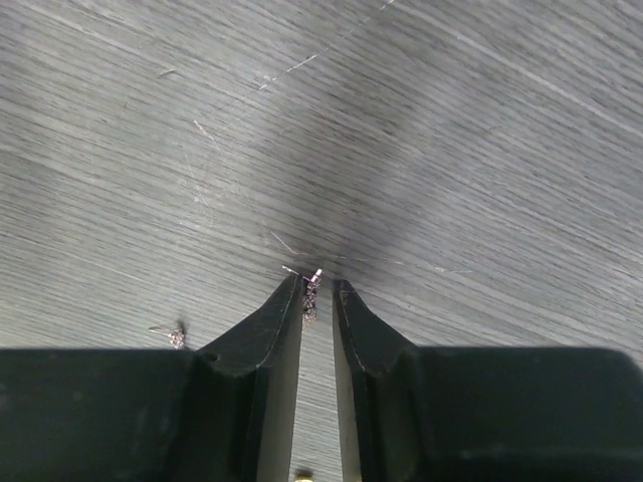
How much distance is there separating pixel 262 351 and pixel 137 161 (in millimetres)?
87

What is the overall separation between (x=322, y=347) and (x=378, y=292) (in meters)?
0.035

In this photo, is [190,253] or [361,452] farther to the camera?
[190,253]

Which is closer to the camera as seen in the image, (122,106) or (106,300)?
(122,106)

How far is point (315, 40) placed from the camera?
117 millimetres

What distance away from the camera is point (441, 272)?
151 millimetres

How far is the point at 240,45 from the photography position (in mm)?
117

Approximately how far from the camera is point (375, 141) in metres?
0.130

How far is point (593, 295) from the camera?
0.517ft

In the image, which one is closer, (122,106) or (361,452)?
(361,452)

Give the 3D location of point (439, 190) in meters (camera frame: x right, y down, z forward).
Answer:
(0.041, -0.018, 0.137)

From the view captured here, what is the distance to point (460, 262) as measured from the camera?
14.9 cm

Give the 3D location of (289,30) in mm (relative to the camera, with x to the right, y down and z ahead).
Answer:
(-10, -62, 115)

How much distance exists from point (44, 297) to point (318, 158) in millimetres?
119

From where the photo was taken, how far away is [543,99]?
0.411 feet

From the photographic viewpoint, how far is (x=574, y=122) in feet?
0.422

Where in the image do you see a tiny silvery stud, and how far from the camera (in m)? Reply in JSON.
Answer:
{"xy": [311, 289], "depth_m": 0.152}

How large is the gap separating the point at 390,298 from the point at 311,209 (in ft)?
0.159
